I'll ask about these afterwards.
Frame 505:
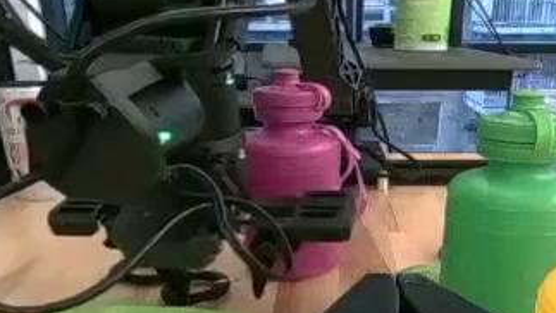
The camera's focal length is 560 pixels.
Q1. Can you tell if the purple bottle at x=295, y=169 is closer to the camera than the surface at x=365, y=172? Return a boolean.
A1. True

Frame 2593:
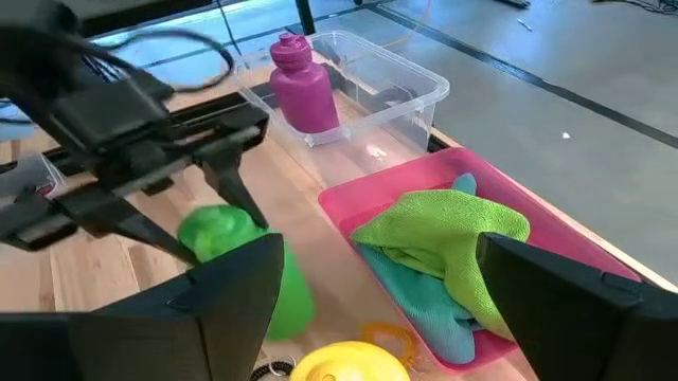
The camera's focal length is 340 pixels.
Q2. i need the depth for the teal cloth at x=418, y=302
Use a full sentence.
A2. The z-distance from the camera to the teal cloth at x=418, y=302 is 30.9 cm.

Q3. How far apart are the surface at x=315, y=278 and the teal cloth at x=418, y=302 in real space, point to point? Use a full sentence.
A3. Measured in 3D, the distance from the surface at x=315, y=278 to the teal cloth at x=418, y=302 is 13.2 cm.

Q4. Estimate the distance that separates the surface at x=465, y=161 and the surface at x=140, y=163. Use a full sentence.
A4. The surface at x=140, y=163 lies at a distance from the surface at x=465, y=161 of about 35.1 cm.

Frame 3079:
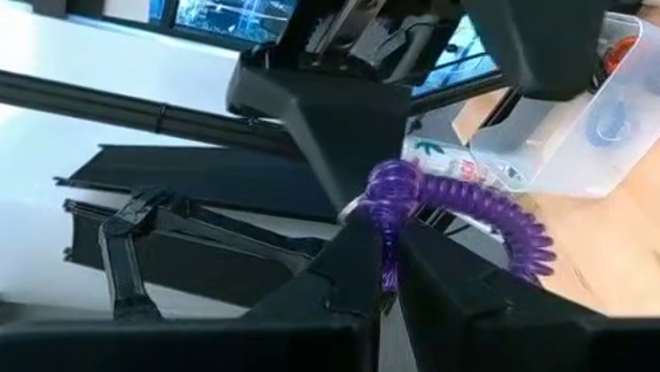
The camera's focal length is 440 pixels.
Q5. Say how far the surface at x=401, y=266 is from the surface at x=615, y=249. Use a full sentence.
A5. A straight line from the surface at x=401, y=266 to the surface at x=615, y=249 would be 35.0 cm long.

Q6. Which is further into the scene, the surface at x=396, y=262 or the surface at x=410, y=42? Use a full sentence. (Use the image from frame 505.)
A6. Of the surface at x=396, y=262 and the surface at x=410, y=42, the camera is farther from the surface at x=410, y=42.

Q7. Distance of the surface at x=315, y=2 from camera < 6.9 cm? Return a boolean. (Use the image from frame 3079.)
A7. False

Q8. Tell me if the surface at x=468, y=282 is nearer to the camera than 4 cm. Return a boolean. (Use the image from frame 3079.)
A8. False

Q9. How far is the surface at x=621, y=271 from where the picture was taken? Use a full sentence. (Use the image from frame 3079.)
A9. The distance from the camera to the surface at x=621, y=271 is 35.0 cm.

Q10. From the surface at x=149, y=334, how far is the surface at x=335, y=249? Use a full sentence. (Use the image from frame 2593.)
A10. distance from the surface at x=149, y=334 to the surface at x=335, y=249 is roughly 37.7 cm

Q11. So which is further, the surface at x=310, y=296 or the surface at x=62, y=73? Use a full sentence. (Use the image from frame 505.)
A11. From the camera's viewpoint, the farther of the surface at x=310, y=296 and the surface at x=62, y=73 is the surface at x=310, y=296.

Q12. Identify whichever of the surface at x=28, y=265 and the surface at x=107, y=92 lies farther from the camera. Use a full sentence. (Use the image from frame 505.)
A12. Between the surface at x=28, y=265 and the surface at x=107, y=92, the more distant from the lens is the surface at x=28, y=265.

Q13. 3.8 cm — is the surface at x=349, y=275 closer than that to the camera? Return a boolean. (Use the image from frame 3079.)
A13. False

